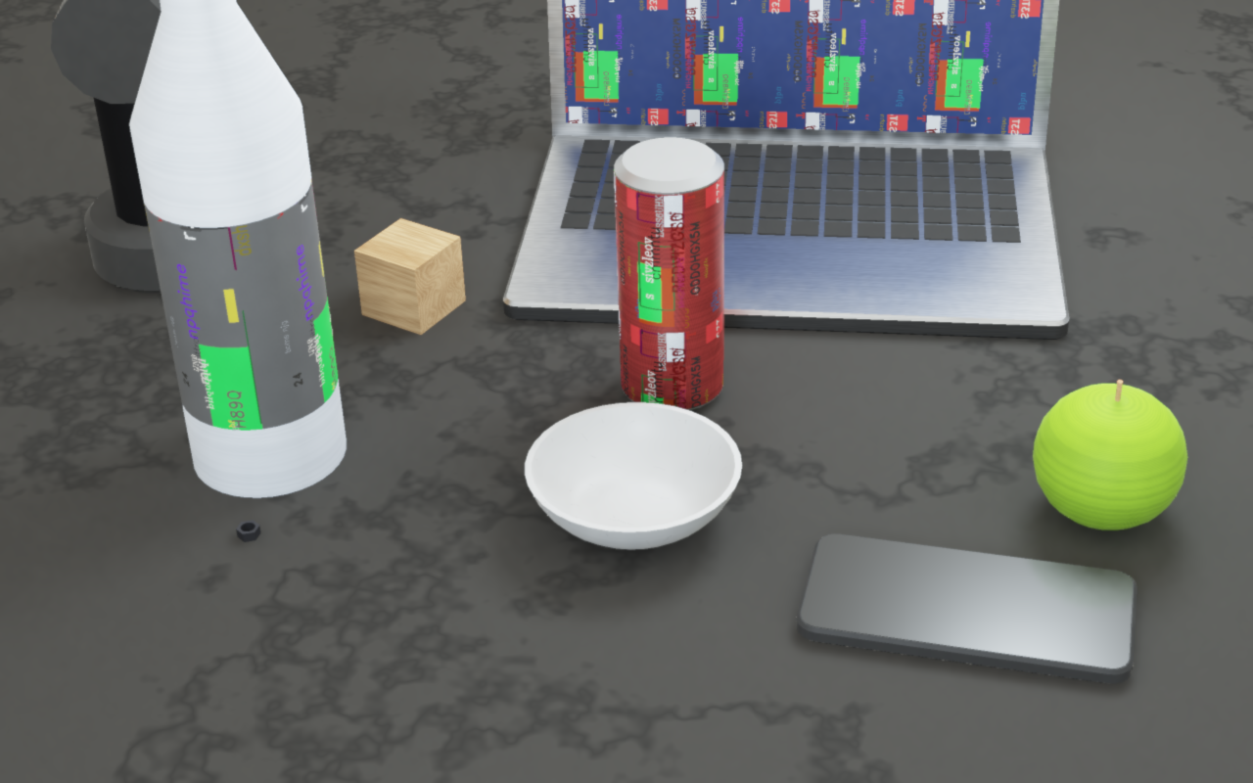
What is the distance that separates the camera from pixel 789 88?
119.4cm

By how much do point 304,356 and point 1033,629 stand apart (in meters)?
0.355

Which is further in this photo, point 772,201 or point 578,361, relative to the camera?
point 772,201

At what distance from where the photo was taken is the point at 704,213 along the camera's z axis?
92.7cm

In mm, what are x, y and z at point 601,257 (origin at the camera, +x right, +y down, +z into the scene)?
(-14, -76, 1099)

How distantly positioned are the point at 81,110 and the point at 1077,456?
29.27 inches

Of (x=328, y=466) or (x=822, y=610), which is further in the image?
(x=328, y=466)

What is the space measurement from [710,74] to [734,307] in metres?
0.208

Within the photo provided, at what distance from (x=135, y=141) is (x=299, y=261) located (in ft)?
0.295

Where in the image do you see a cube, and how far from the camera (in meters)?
[410,276], 1.040 meters

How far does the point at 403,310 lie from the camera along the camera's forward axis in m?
1.057

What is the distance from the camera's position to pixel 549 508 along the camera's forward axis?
88.1 centimetres

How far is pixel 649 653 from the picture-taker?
2.766ft

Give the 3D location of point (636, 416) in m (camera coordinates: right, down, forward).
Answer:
(0.005, 0.012, 0.948)

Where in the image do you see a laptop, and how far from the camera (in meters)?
[819, 157], 1.190 meters

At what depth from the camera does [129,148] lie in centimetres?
106.8

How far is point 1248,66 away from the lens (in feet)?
4.299

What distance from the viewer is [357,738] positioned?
0.805 metres

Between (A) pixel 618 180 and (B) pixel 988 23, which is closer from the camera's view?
(A) pixel 618 180
